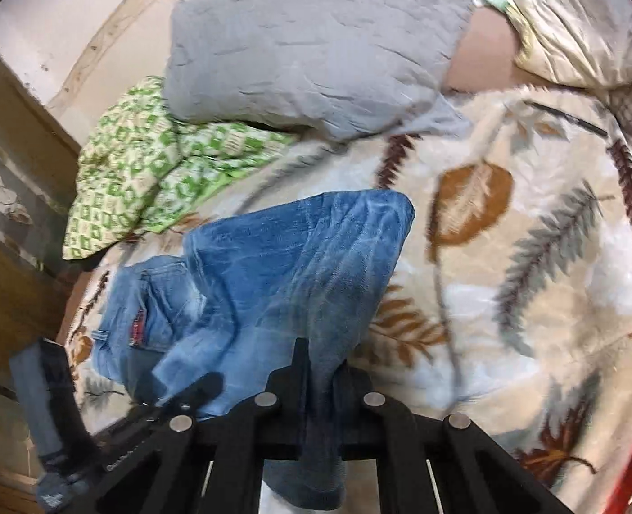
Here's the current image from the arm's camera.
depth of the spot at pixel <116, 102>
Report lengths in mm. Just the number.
541

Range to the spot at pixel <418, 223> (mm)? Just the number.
279

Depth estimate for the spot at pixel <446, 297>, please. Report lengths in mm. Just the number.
217

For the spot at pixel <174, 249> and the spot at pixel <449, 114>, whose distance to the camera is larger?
spot at pixel <174, 249>

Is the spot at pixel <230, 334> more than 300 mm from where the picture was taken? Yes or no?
No

